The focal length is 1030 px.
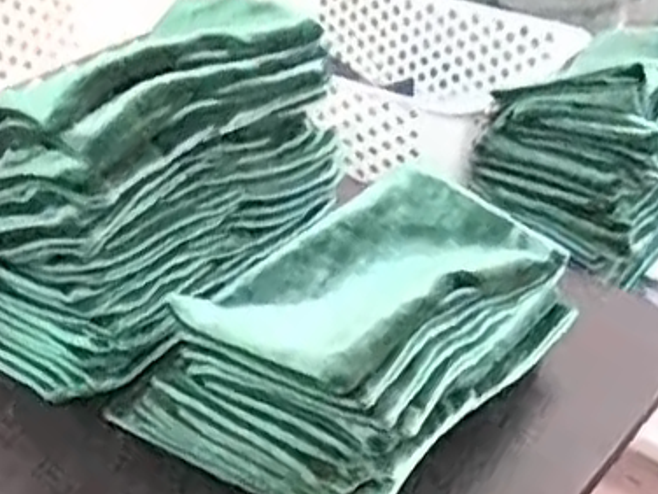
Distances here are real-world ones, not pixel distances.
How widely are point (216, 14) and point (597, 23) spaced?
0.47m

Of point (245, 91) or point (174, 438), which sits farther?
point (245, 91)

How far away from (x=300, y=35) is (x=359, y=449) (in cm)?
21.5

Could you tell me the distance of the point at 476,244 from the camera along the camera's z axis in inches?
19.40

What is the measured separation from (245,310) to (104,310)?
0.07 meters

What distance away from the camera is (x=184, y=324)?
0.42 meters

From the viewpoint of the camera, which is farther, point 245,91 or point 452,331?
point 245,91

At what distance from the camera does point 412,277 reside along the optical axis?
47.5 centimetres

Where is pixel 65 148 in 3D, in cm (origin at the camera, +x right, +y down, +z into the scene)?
(-10.6, -4.0, 41.3)

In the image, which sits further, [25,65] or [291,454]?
[25,65]

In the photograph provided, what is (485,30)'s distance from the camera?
34.81 inches

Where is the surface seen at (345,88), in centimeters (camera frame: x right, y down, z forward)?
(1.2, -11.2, 73.7)

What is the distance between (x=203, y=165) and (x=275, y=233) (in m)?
0.07

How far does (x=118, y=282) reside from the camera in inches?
17.79

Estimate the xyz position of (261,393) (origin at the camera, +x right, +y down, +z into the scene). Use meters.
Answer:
(-0.027, 0.059, 0.412)

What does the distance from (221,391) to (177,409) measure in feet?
0.08

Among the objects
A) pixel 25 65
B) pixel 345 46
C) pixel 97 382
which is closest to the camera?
pixel 97 382

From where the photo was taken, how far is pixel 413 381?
0.41 m

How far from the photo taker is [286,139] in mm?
520

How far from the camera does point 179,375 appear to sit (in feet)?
1.42

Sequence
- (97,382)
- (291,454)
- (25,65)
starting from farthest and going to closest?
(25,65) → (97,382) → (291,454)

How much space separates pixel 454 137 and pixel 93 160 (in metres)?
0.35

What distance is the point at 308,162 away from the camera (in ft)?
1.76
